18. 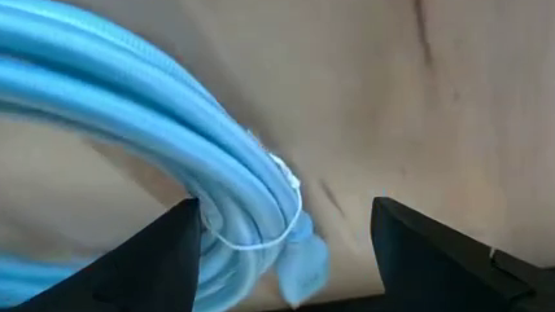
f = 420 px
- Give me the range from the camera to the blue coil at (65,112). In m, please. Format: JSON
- {"answer_m": 0.084}
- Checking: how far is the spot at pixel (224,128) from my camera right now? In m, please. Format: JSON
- {"answer_m": 0.102}
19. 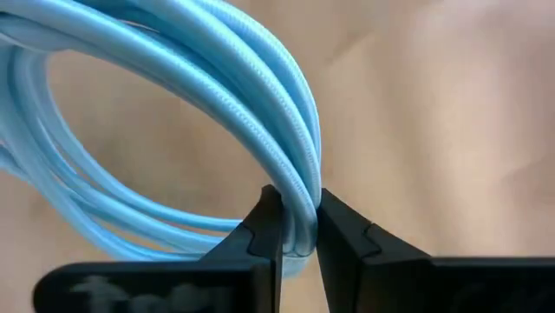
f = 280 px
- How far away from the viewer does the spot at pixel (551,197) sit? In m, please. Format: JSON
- {"answer_m": 0.206}
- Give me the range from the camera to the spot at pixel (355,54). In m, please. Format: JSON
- {"answer_m": 0.161}
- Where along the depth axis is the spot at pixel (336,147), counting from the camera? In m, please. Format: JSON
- {"answer_m": 0.170}
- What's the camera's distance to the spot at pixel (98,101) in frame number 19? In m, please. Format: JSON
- {"answer_m": 0.143}
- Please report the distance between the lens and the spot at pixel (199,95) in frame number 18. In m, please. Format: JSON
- {"answer_m": 0.097}
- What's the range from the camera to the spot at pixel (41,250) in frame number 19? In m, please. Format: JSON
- {"answer_m": 0.153}
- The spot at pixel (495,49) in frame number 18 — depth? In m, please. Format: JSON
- {"answer_m": 0.098}
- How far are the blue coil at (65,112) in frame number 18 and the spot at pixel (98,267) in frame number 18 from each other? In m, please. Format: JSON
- {"answer_m": 0.034}
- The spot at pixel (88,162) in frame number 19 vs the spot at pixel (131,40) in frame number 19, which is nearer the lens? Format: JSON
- {"answer": "spot at pixel (131,40) in frame number 19"}
